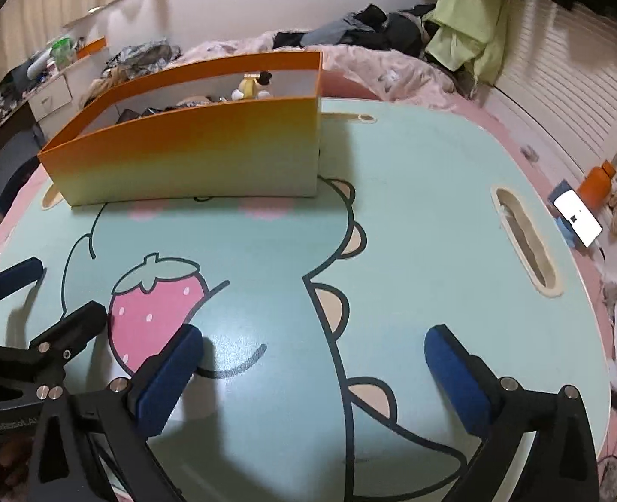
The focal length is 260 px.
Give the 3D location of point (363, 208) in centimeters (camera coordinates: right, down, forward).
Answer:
(3.4, -2.6, 15.9)

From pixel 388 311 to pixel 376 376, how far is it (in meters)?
0.032

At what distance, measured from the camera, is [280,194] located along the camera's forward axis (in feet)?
0.532

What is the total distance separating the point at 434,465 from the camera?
0.074 metres

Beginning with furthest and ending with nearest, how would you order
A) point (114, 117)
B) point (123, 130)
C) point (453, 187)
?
point (114, 117), point (453, 187), point (123, 130)

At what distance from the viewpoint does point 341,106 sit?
0.813 ft

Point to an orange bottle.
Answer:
(598, 183)

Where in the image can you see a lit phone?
(578, 218)

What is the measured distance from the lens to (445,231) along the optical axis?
149mm

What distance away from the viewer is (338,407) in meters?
0.094

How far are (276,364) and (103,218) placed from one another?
0.172 m

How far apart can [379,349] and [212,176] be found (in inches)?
5.25

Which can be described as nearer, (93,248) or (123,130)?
(123,130)

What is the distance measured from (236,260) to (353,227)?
0.068 metres

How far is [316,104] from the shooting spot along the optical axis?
0.366 ft

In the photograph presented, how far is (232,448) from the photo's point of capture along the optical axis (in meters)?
0.082

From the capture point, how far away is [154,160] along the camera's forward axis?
0.137m

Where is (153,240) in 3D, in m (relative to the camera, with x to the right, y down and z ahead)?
(-0.098, -0.007, 0.146)

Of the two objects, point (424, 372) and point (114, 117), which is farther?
point (114, 117)
